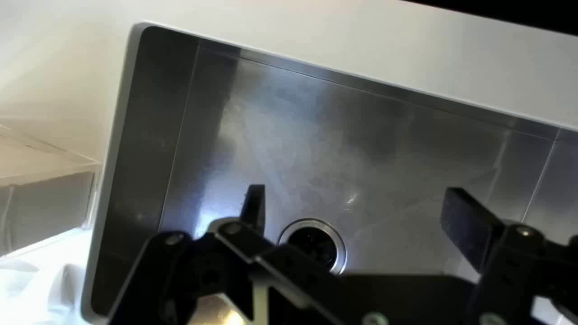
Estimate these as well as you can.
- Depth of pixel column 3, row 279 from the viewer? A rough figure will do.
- It's about 49 cm away.
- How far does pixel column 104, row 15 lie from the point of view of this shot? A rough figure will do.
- It's about 41 cm away.
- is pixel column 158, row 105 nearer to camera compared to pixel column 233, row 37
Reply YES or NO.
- NO.
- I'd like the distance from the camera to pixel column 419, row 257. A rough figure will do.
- It's about 54 cm away.
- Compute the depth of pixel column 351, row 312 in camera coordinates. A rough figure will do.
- About 7 cm.
